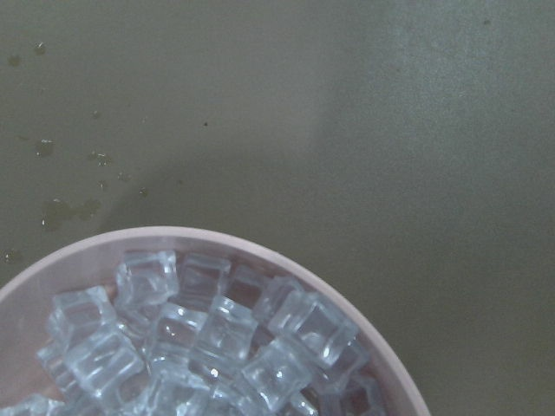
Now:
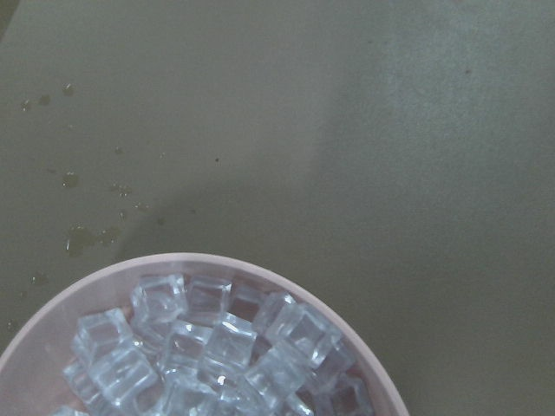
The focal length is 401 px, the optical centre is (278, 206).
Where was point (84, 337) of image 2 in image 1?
[60, 318]
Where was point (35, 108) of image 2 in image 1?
[2, 69]
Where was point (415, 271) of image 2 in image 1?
[427, 245]
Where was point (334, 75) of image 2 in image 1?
[336, 28]
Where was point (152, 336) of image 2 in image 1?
[137, 320]
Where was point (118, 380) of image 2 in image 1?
[98, 368]
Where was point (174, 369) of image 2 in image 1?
[163, 357]
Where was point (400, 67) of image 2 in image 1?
[410, 17]
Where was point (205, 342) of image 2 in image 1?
[198, 328]
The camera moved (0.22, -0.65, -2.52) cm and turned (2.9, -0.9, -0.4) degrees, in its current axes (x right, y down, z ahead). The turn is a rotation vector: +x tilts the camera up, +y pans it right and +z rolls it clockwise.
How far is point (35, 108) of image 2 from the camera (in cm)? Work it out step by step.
Same point in image 1: (2, 69)
Lens distortion: small
Corrected for the turn = (2, 69) rotated by (-2.9, 0.9, 0.4) degrees = (16, 91)
Shift in x = 16 - 35 = -19 px
Pixels from centre = 16 - 278 = -262 px
Depth = (focal length × move right - pixels from centre × move ahead) / shift = (401 × 0.22 - (-262) × (-2.52)) / (-19) = (88.22 - 660.24) / (-19) = -572.02 / (-19) = 30.1 cm
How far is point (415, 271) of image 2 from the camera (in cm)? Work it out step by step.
Same point in image 1: (427, 245)
Lens distortion: small
Corrected for the turn = (427, 245) rotated by (-2.9, 0.9, 0.4) degrees = (435, 267)
Shift in x = 435 - 415 = 20 px
Pixels from centre = 435 - 278 = 157 px
Depth = (focal length × move right - pixels from centre × move ahead) / shift = (401 × 0.22 - 157 × (-2.52)) / 20 = (88.22 - (-395.64)) / 20 = 483.86 / 20 = 24.2 cm
